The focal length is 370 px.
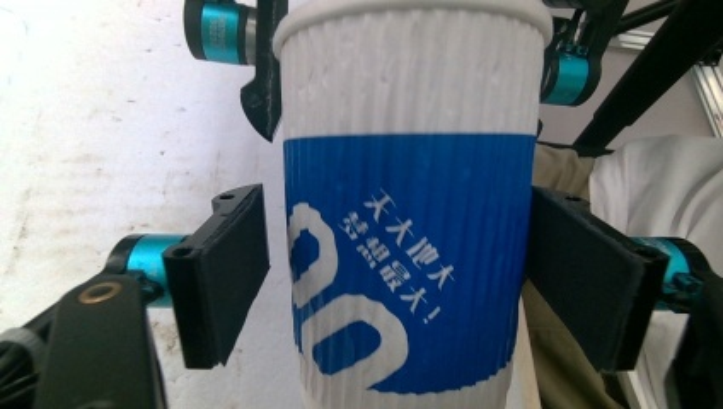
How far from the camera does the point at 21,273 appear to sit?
18.8cm

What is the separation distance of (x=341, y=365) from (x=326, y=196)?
0.034 metres

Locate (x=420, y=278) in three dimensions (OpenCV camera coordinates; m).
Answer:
(0.010, 0.013, 0.065)

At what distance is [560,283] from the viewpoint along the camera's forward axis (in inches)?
3.26

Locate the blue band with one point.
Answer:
(410,256)

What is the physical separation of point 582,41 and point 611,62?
1.316 m

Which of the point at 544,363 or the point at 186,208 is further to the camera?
the point at 544,363

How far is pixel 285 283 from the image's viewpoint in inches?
7.75

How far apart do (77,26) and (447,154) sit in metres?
0.305

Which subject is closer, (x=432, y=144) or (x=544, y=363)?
(x=432, y=144)

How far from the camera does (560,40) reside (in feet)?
0.349

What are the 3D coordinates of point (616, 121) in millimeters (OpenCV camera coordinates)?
(321, -104, 464)

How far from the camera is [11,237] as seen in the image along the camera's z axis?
194 mm

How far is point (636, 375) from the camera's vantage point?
24.0cm

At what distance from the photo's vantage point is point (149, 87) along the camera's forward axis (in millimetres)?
237

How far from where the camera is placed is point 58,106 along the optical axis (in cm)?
22.7

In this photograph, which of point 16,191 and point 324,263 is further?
point 16,191

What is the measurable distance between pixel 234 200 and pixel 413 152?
52mm
